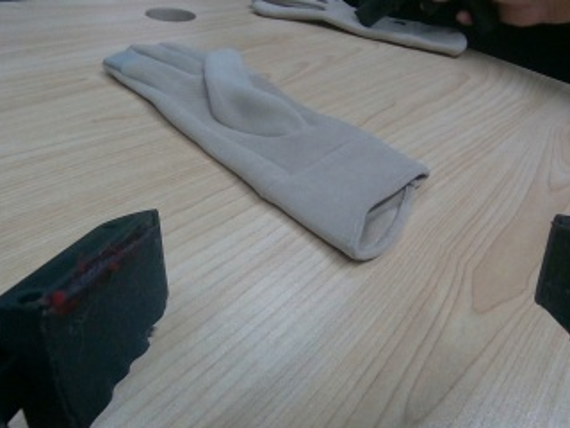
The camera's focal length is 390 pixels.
The depth gap between point column 314, row 214 and the farther point column 353, row 106 is 4 in.
The z-distance from the camera to point column 202, row 353 is 5 in.
Looking at point column 8, row 49 and point column 337, row 395, what sits nearer the lens is point column 337, row 395.
In this image, the depth of point column 296, row 289 is roughly 6 in.
The distance separating point column 296, row 289 and point column 353, row 106 is roughly 7 in.
The distance from the camera to point column 517, row 337 is 6 in.
